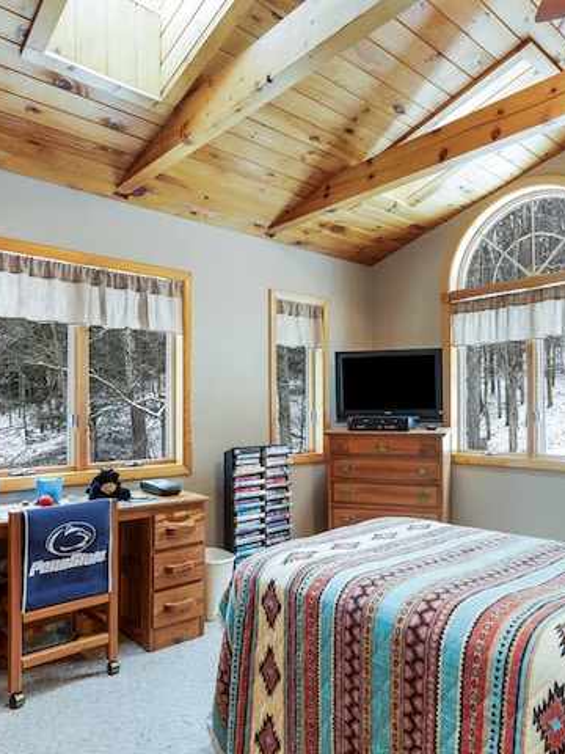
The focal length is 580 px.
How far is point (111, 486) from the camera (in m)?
2.975
